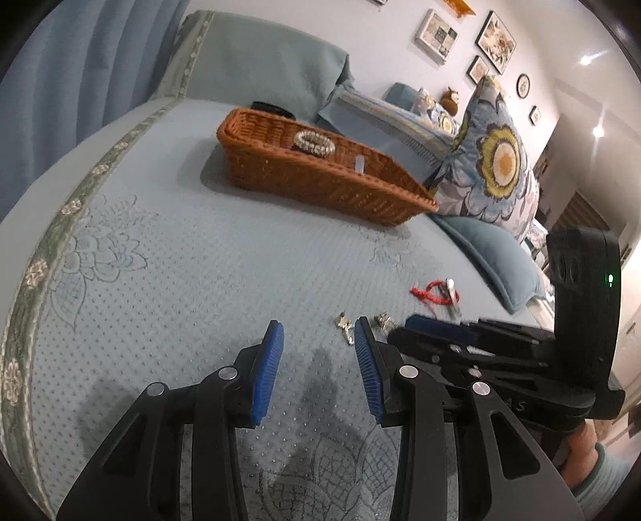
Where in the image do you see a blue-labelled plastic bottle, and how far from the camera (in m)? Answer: No blue-labelled plastic bottle in view, so I can't say.
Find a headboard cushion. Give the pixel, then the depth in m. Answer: (261, 60), 0.747 m
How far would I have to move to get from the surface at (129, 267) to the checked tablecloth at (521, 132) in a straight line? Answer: This image doesn't seem to have a checked tablecloth in it.
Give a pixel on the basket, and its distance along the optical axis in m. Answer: (321, 180), 0.247 m
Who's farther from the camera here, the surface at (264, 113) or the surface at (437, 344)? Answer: the surface at (264, 113)
